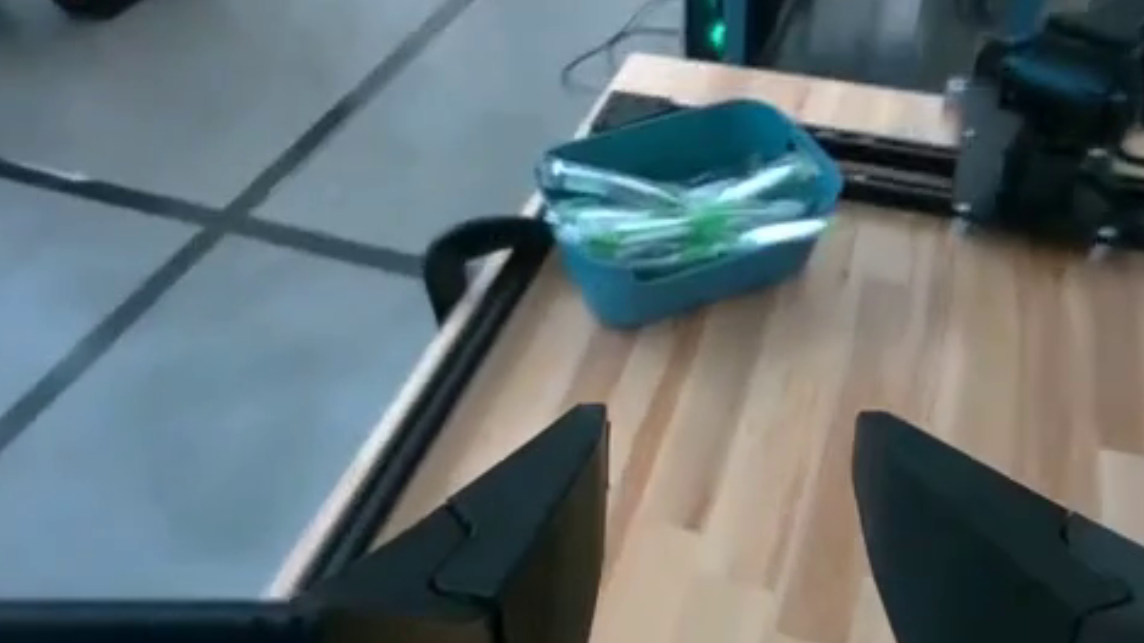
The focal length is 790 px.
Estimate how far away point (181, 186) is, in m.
2.205
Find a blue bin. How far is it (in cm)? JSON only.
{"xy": [655, 298], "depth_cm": 55.7}
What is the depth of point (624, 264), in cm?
52.4
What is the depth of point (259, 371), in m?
1.727
